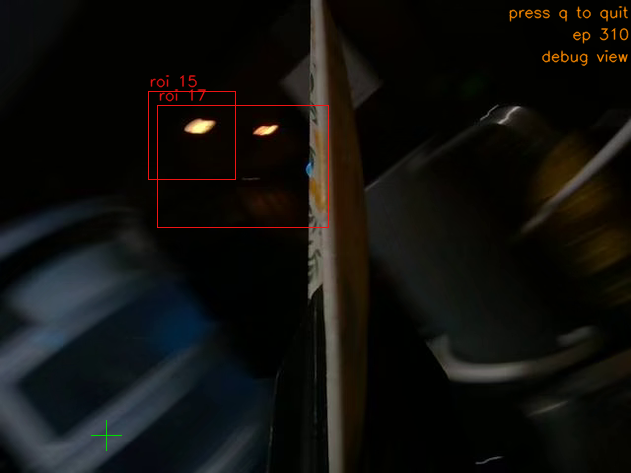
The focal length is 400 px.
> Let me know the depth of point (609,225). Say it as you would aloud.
three hundred seventy-one millimetres
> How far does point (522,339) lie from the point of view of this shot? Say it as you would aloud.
three hundred fifty-one millimetres
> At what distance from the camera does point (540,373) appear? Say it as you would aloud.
three hundred forty-seven millimetres
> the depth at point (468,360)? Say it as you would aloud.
three hundred sixty-eight millimetres
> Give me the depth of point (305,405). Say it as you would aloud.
sixty-four millimetres
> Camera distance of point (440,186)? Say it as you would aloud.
three hundred fifty-seven millimetres
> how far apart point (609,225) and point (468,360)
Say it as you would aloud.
one hundred eighty-two millimetres
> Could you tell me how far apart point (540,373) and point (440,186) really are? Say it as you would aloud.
one hundred eighty-seven millimetres
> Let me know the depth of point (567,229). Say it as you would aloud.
three hundred seventy-eight millimetres
